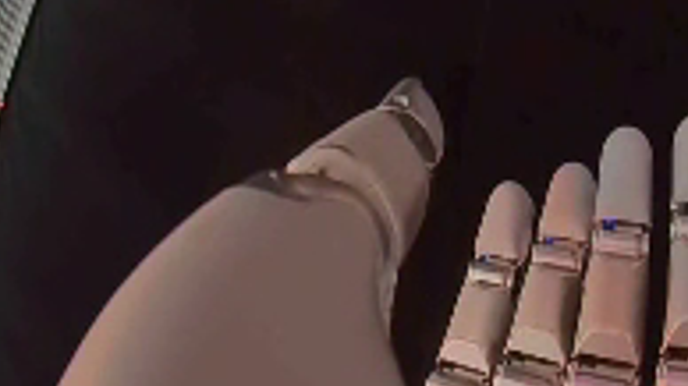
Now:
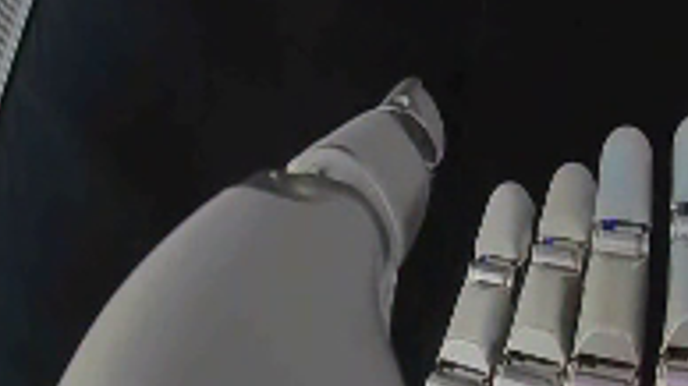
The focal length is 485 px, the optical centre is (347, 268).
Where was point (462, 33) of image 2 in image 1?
[464, 33]
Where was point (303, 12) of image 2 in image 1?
[305, 12]
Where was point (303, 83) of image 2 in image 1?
[304, 82]
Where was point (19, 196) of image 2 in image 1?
[22, 194]
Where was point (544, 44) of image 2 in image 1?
[545, 44]
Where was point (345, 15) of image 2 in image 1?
[347, 15]
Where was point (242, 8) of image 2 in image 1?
[245, 8]
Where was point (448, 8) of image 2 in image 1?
[449, 9]
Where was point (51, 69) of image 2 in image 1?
[54, 67]
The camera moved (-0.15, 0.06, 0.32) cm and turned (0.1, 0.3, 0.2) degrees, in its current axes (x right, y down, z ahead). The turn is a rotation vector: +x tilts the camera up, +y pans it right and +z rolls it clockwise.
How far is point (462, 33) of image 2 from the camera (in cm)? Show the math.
In image 1: (464, 33)
Lens distortion: too large to triangulate
Estimated depth ≈ 65.0 cm
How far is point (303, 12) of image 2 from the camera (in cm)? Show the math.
In image 1: (305, 12)
Lens distortion: too large to triangulate
Estimated depth ≈ 75.8 cm
